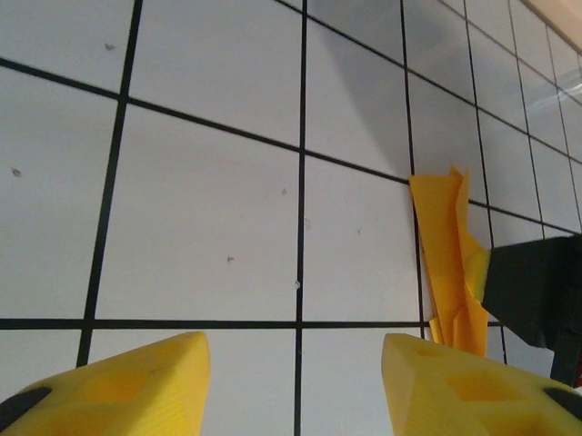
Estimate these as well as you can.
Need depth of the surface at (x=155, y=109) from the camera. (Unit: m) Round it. 0.17 meters
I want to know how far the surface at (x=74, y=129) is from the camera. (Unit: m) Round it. 0.15 meters
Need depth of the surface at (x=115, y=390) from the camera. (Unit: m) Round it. 0.07 meters
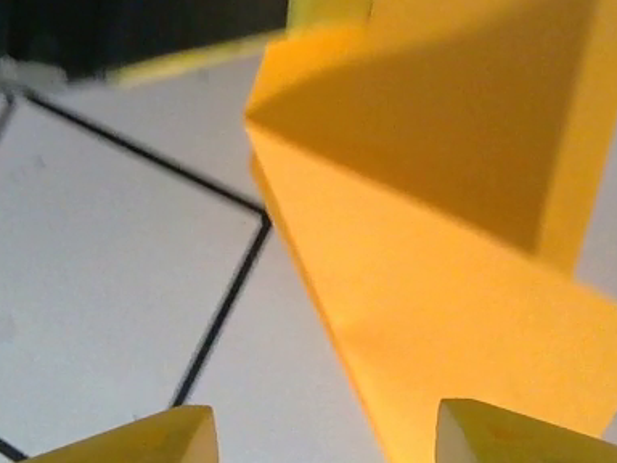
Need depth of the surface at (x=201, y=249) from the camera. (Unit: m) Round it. 0.19 meters
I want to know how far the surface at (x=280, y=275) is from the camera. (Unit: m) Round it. 0.19 meters
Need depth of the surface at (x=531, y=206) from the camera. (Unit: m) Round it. 0.17 meters
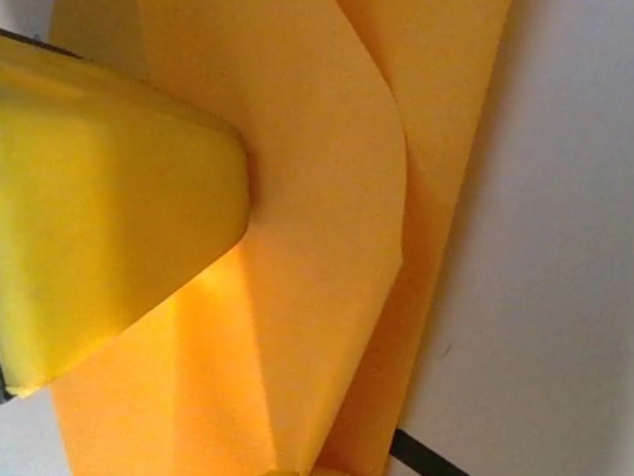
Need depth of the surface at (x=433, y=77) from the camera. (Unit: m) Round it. 0.08 meters
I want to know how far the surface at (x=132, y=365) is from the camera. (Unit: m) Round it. 0.12 meters
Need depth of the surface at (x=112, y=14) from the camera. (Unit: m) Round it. 0.12 meters
